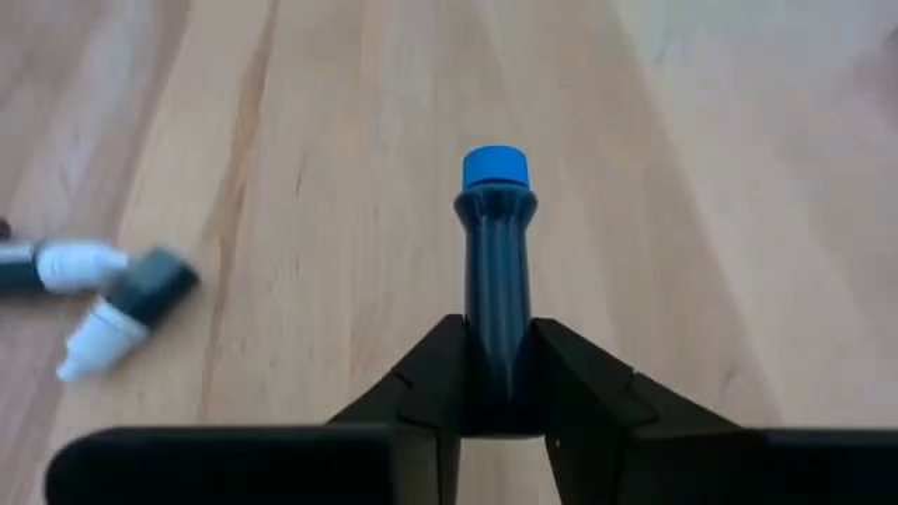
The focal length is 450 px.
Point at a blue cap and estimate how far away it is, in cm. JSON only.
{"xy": [494, 167], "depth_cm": 11.1}
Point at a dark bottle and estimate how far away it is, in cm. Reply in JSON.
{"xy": [494, 303], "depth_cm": 9.9}
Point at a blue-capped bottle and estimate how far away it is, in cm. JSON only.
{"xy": [494, 223], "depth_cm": 10.6}
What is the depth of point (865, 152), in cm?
20.5
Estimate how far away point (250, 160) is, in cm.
19.8
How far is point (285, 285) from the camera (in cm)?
16.9
